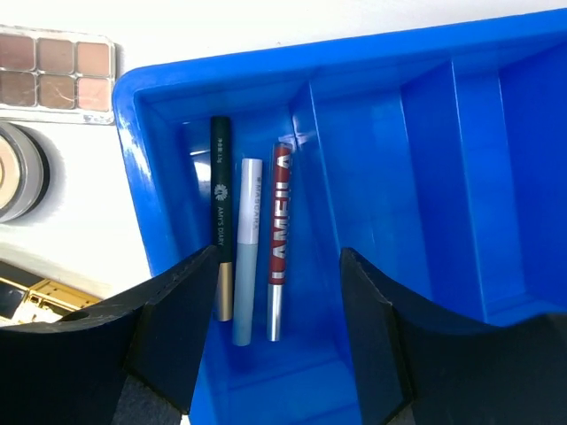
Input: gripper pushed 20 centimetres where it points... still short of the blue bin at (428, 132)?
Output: no
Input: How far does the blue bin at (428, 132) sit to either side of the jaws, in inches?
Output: From here, 3.7 inches right.
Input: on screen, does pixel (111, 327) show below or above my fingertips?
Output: In the picture, pixel (111, 327) is below the fingertips.
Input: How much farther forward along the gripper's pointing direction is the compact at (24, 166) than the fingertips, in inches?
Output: 2.4 inches or so.
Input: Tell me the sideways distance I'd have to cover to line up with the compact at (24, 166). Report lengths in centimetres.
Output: 14.4 centimetres left or so.
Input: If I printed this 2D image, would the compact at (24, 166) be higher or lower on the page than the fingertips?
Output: The compact at (24, 166) is higher in the 2D image.
